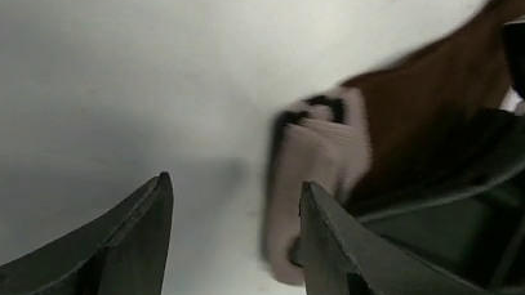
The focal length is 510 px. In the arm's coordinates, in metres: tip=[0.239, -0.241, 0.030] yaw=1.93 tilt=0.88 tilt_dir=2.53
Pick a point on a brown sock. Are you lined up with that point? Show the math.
Brown sock: pixel (413, 106)
Going straight down, the gripper lands at: (191, 164)
Offset right in the image ≈ 0.115 m
Offset up in the image ≈ -0.008 m (as if seen from straight overhead; perspective puts the point's pixel above the landing spot)
Image right, in the arm's axes = (cos(yaw), sin(yaw)) = (cos(1.93), sin(1.93)) = (-0.352, 0.936)
Image up, in the arm's axes = (-sin(yaw), cos(yaw)) = (-0.936, -0.352)
Move = offset right · image right + offset up · image up = 0.115 · (-0.352, 0.936) + (-0.008) · (-0.936, -0.352) = (-0.033, 0.110) m
Target = tip + move = (0.239, -0.241) + (-0.033, 0.110) = (0.206, -0.131) m
Length of the move = √((-0.033)² + 0.110²) = 0.115 m
Lined up (within 0.02 m)? 0.115 ≥ 0.02, so no
